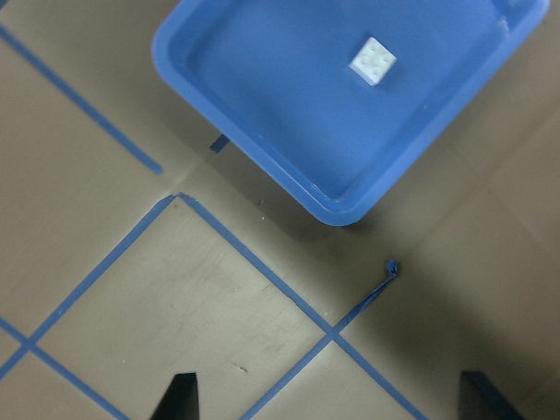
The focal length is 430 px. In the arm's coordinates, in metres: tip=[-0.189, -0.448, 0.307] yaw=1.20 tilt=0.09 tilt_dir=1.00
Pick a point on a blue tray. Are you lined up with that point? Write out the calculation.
Blue tray: pixel (259, 65)
Going straight down, the gripper lands at: (284, 238)
Gap right in the picture ≈ -0.022 m
Gap up in the picture ≈ 0.183 m
Picture right, in the arm's axes = (cos(yaw), sin(yaw)) = (cos(1.20), sin(1.20)) = (0.362, 0.932)
Picture up, in the arm's axes = (-sin(yaw), cos(yaw)) = (-0.932, 0.362)
Move = gap right × picture right + gap up × picture up = -0.022 × (0.362, 0.932) + 0.183 × (-0.932, 0.362) = (-0.179, 0.046) m
Goal = tip + move = (-0.189, -0.448) + (-0.179, 0.046) = (-0.368, -0.402) m
Length of the move = √((-0.179)² + 0.046²) = 0.185 m
Lined up (within 0.02 m)? 0.185 ≥ 0.02, so no
